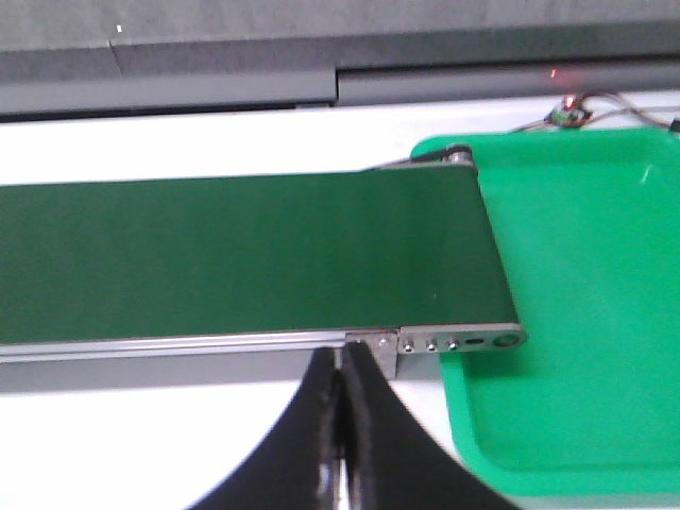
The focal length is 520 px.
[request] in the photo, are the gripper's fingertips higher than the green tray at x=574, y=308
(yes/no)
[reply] No.
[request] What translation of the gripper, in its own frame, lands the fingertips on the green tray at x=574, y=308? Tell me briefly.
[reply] You'd move 17.9 cm right, 12.0 cm down and 26.8 cm forward.
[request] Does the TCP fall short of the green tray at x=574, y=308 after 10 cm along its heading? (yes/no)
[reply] yes
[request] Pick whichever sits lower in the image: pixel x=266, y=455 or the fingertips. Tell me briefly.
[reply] In the image, pixel x=266, y=455 appears lower than the fingertips.
